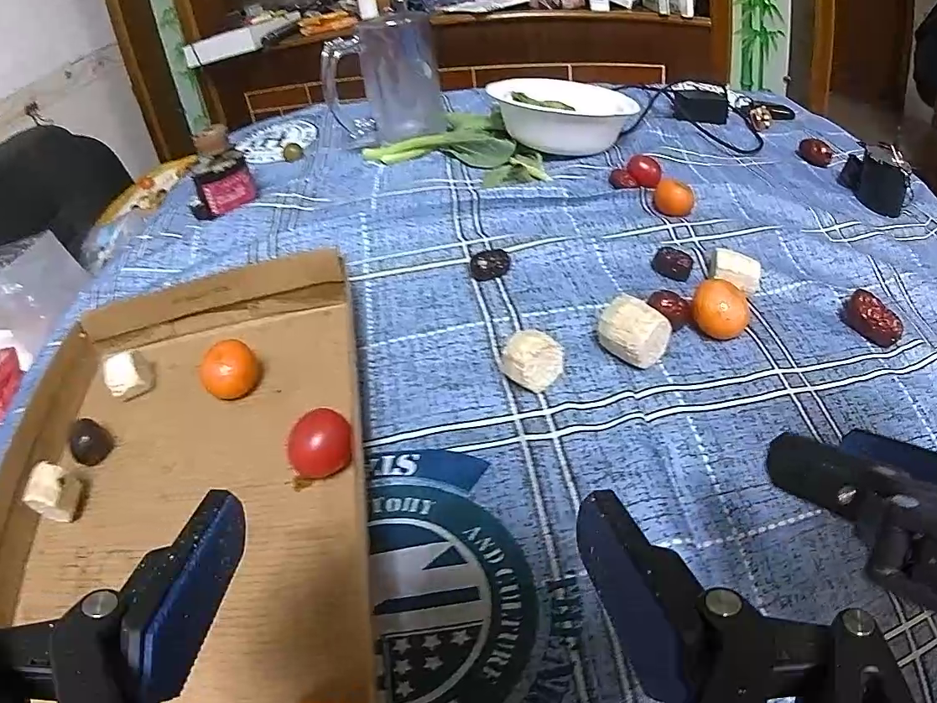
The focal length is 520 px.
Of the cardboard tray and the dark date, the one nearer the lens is the cardboard tray.
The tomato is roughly 1.2 inches across.
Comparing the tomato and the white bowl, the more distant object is the white bowl.
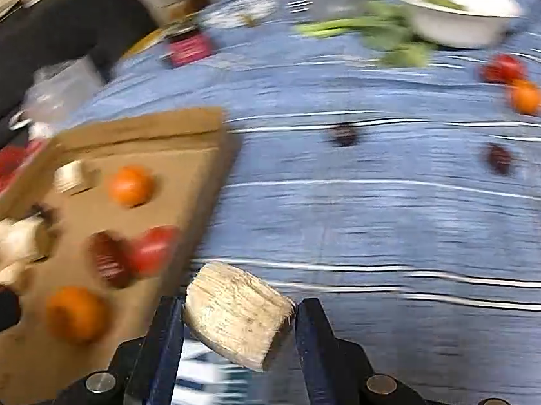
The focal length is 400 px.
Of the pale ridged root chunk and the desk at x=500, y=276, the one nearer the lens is the pale ridged root chunk.
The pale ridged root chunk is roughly 1.3 inches across.
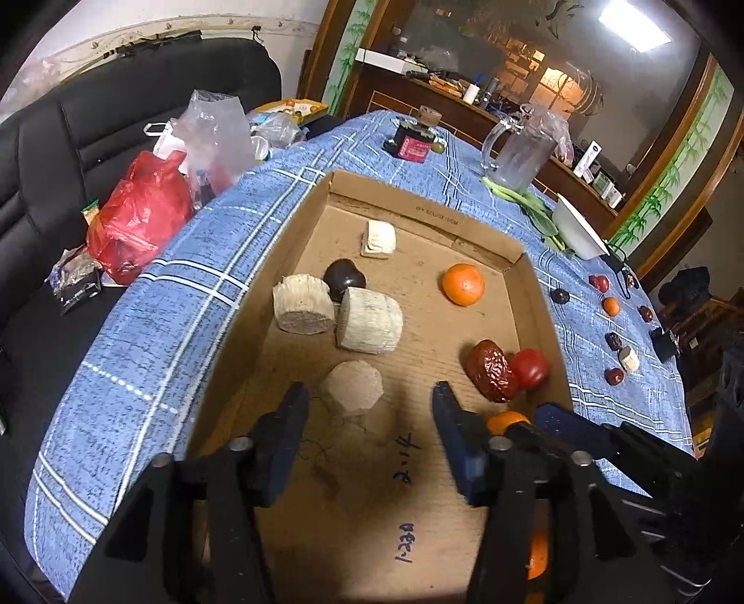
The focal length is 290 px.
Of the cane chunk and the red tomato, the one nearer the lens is the cane chunk.
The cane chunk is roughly 1.0 inches across.
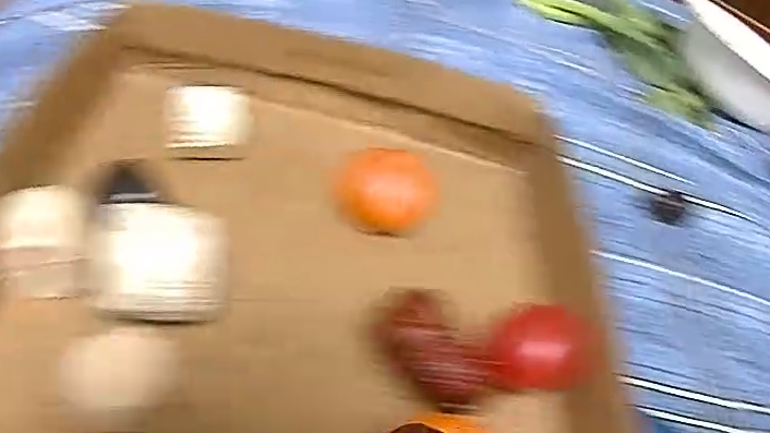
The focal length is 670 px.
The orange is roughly 1.5 inches across.
